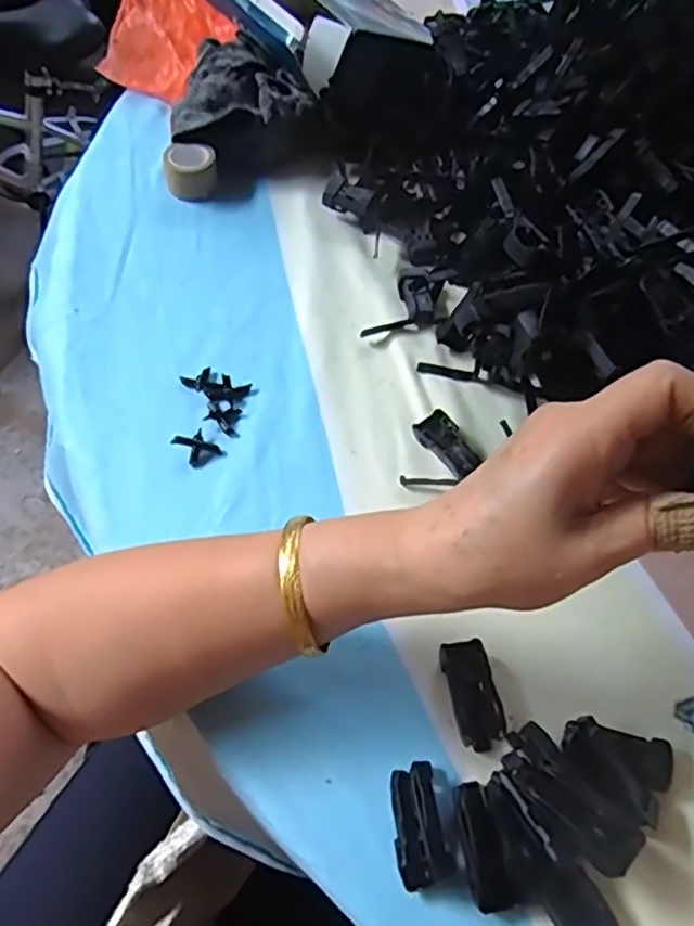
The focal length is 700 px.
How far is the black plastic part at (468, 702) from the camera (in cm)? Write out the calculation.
Edge pixels: (458, 642), (489, 751)
Real span ≈ 5.3 cm
Span in pixels = √((489 - 458)² + (751 - 642)²) = 113 px
Distance = focal length · real span / span in pixels = 700 · 5.3 / 113 = 32.8 cm
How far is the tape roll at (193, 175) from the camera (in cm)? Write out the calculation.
Edge pixels: (190, 143), (190, 202)
Real span ≈ 4.3 cm
Span in pixels = 202 - 143 = 59 px
Distance = focal length · real span / span in pixels = 700 · 4.3 / 59 = 51.0 cm
